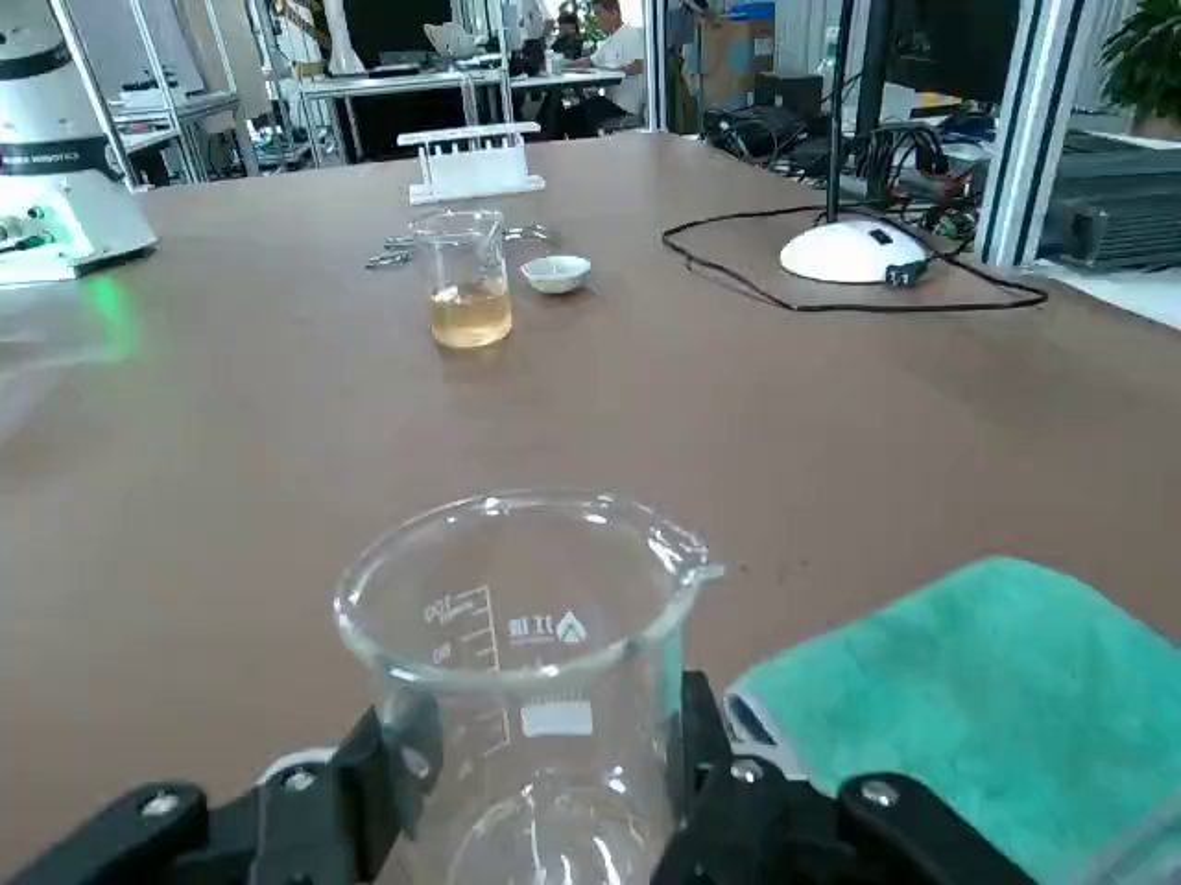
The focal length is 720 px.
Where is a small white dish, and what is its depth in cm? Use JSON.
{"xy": [556, 275], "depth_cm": 68.4}
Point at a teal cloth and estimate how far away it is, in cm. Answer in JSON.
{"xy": [1002, 686], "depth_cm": 25.0}
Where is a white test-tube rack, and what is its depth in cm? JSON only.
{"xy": [473, 161], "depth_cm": 114.7}
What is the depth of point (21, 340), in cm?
70.3
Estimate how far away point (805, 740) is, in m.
0.24
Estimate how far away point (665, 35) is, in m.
1.57
